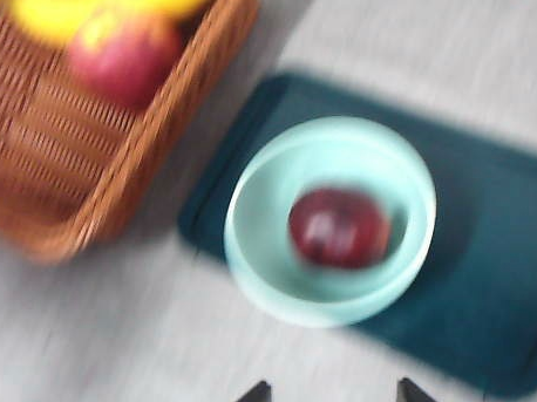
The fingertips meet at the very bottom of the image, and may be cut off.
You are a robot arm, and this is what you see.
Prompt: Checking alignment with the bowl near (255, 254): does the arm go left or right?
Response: left

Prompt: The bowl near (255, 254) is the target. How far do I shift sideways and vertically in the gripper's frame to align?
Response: 0.047 meters to the left, 0.036 meters down

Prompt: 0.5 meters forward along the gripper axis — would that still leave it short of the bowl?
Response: nope

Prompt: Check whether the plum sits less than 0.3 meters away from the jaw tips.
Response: yep

